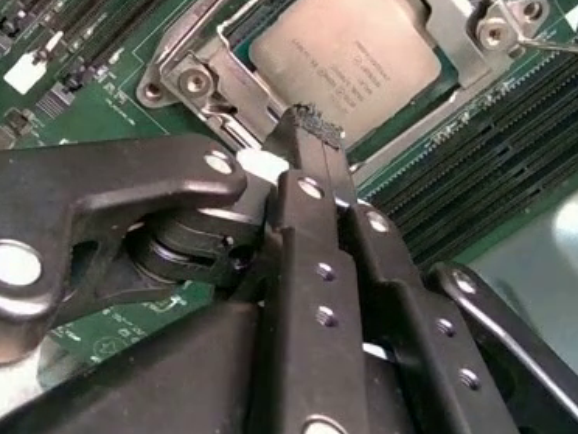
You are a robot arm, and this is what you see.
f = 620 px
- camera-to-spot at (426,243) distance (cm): 20.9
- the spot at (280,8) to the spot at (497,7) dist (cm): 5.9
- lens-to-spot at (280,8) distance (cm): 15.9
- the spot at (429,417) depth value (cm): 8.5
